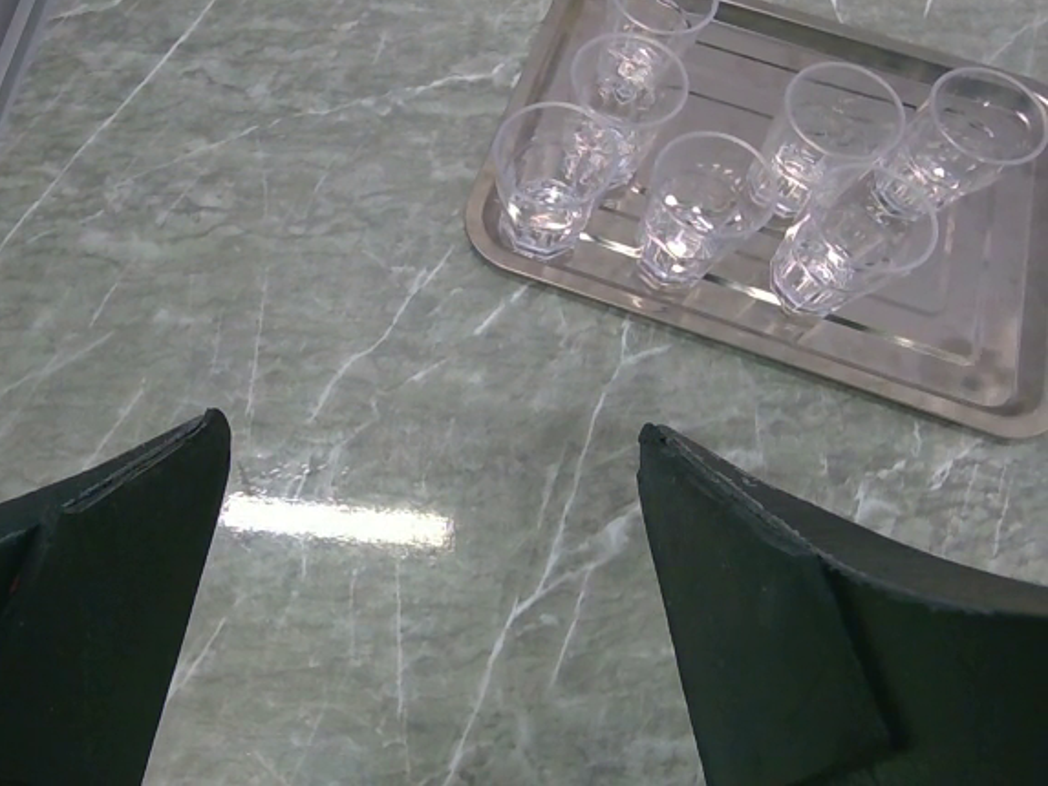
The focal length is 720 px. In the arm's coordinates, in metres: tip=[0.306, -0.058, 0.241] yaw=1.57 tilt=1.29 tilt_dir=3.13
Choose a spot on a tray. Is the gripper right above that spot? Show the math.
Tray: pixel (975, 399)
Spot straight below the gripper: (426, 566)
Offset right in the picture ~ 0.304 m
Offset up in the picture ~ 0.093 m
Picture right, in the arm's axes = (cos(yaw), sin(yaw)) = (cos(1.57), sin(1.57)) = (0.001, 1.000)
Picture up, in the arm's axes = (-sin(yaw), cos(yaw)) = (-1.000, 0.001)
Move = offset right * picture right + offset up * picture up = 0.304 * (0.001, 1.000) + 0.093 * (-1.000, 0.001) = (-0.093, 0.304) m
Goal = tip + move = (0.306, -0.058) + (-0.093, 0.304) = (0.213, 0.246) m
Length of the move = sqrt((-0.093)**2 + 0.304**2) = 0.318 m
Lined up (within 0.02 m)? 0.318 >= 0.02, so no
